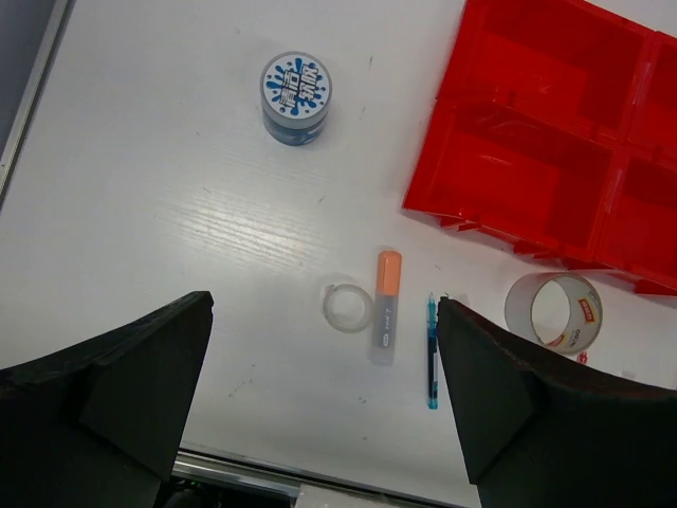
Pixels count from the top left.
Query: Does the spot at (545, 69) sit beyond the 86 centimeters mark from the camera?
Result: no
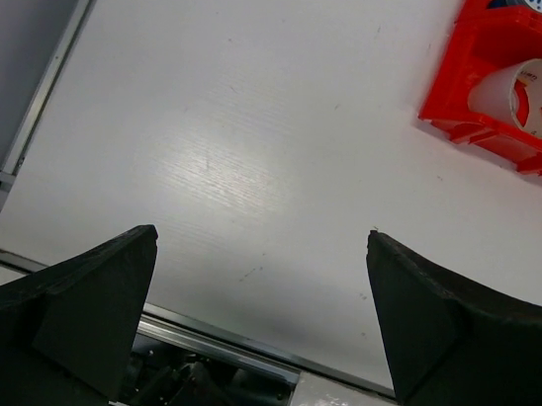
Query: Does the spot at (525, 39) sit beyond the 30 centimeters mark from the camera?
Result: yes
